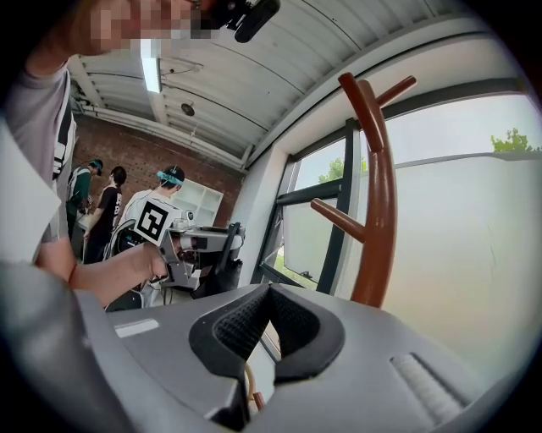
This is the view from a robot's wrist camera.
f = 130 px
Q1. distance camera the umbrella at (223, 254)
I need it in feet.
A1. 0.7

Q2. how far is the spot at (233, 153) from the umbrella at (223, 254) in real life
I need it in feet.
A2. 9.0

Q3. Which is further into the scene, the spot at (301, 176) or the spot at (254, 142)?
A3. spot at (254, 142)

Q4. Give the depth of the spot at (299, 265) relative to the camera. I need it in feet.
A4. 4.2

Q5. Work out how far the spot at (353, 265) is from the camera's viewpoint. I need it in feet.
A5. 2.3

